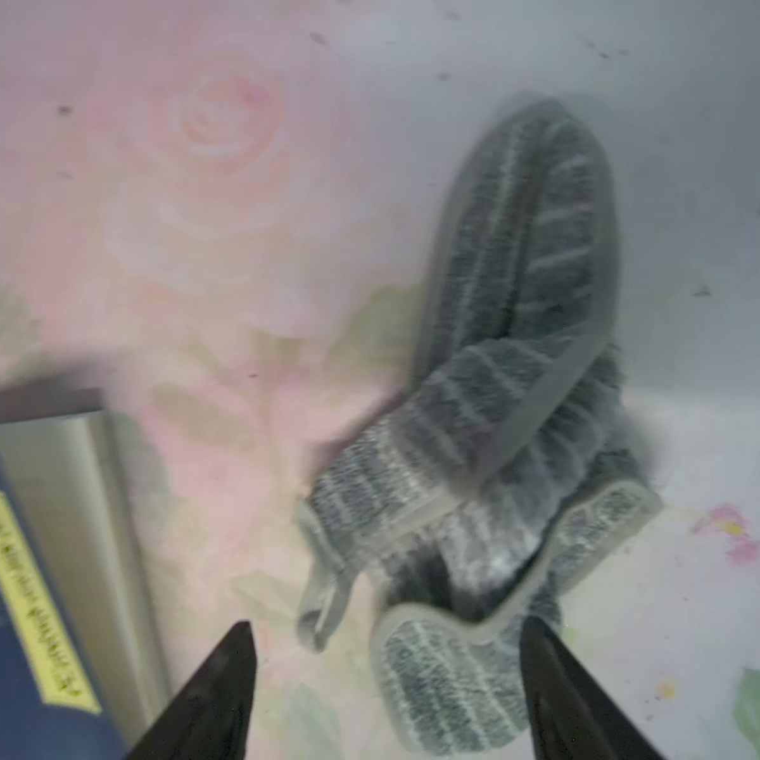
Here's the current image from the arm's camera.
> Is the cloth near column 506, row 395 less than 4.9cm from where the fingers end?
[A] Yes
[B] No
[B]
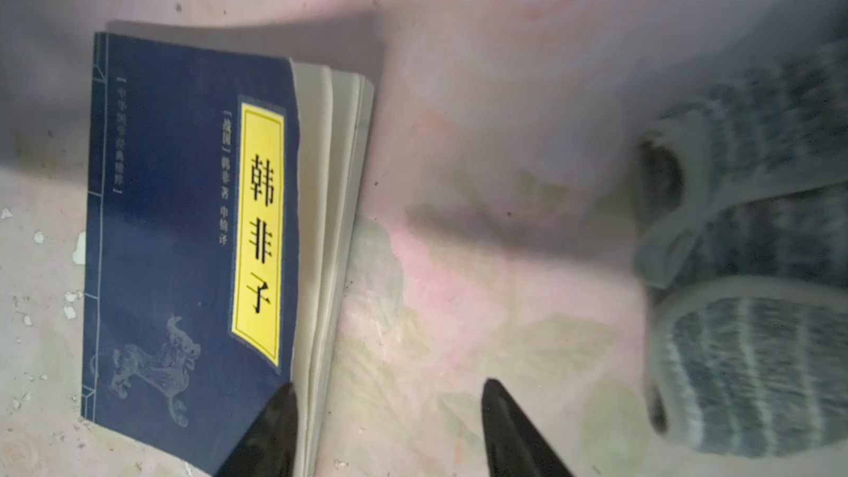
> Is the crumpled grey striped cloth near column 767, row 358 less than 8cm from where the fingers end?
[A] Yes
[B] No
[B]
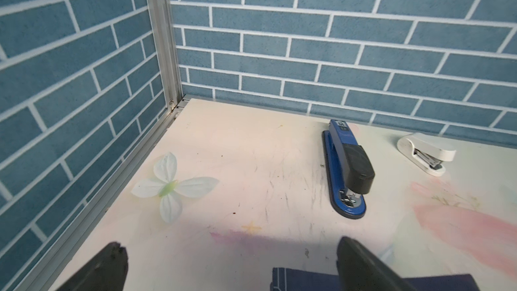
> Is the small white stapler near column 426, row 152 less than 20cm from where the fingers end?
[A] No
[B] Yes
[A]
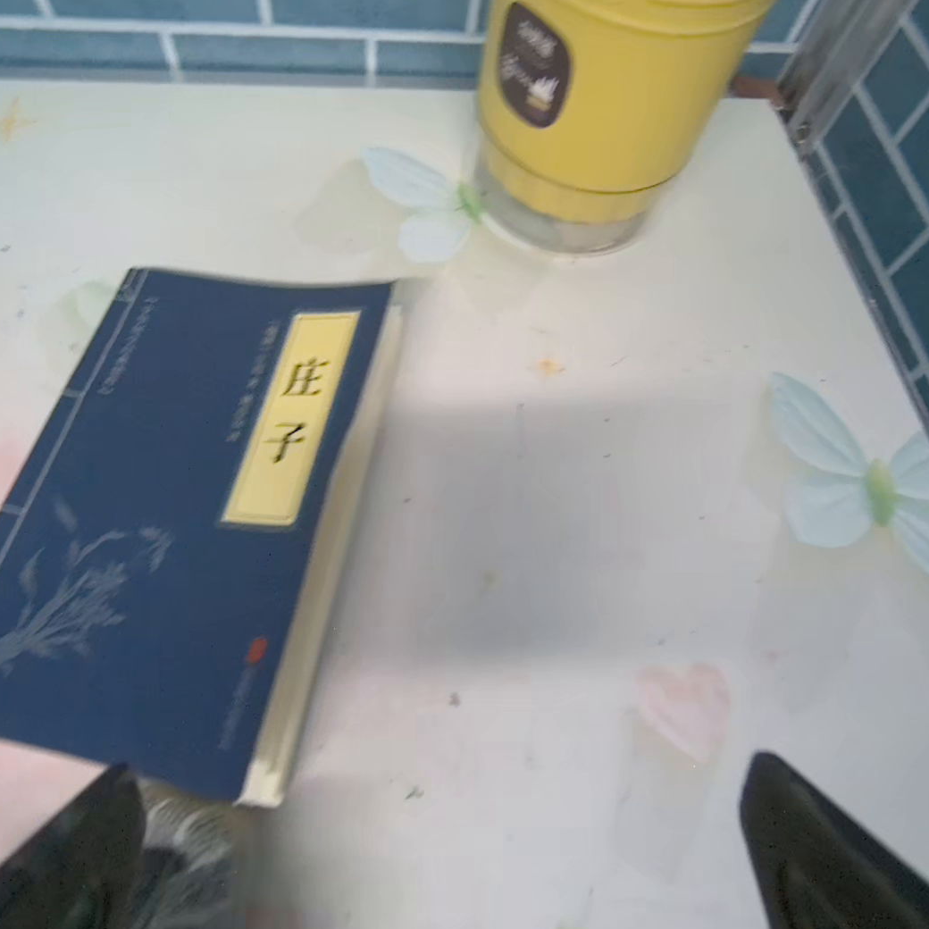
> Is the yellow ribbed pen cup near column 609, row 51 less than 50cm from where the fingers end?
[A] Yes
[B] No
[A]
